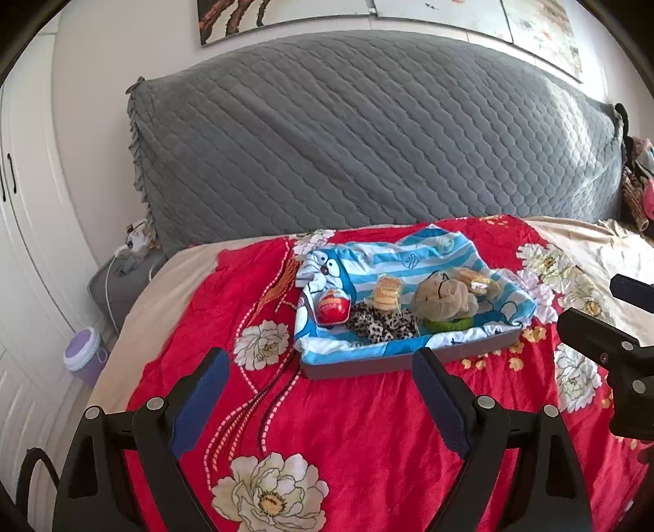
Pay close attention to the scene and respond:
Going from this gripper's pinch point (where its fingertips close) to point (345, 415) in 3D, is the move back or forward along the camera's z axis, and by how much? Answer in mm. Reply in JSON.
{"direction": "forward", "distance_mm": 126}

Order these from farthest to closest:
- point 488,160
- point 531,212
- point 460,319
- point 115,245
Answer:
point 115,245
point 531,212
point 488,160
point 460,319

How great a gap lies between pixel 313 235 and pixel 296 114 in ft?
1.045

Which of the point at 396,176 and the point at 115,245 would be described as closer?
the point at 396,176

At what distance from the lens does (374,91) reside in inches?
19.53

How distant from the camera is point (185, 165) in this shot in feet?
1.891

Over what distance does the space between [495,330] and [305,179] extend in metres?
0.540

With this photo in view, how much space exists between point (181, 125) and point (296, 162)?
0.356 m

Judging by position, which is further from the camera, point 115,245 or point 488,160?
point 115,245

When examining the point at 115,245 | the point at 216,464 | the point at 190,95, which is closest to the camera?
the point at 216,464

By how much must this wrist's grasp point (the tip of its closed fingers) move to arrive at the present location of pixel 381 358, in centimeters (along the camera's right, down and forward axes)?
(6.6, 5.4, 14.1)

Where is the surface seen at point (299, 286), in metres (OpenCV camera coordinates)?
(-0.037, 0.009, 0.401)

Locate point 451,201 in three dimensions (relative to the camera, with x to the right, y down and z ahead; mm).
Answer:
(357, -219, 615)

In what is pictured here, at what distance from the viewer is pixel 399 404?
25.3cm

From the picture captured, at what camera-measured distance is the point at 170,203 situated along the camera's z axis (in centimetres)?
62.9

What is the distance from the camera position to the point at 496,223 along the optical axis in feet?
1.666

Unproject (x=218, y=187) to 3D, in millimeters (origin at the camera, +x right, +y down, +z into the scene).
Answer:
(-283, -251, 611)

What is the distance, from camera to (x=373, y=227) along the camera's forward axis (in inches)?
25.39

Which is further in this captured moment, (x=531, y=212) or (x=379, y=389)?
(x=531, y=212)

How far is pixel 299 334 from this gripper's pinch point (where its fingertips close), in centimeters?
18.7

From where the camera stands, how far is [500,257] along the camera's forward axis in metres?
0.410

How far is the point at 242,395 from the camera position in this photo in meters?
0.282

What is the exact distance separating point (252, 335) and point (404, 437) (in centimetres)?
24.9

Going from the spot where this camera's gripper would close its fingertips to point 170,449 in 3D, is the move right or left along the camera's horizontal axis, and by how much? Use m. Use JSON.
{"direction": "left", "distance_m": 0.044}

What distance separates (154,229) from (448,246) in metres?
0.827

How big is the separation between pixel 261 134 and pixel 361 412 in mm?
630

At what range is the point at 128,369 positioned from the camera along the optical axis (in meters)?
0.327
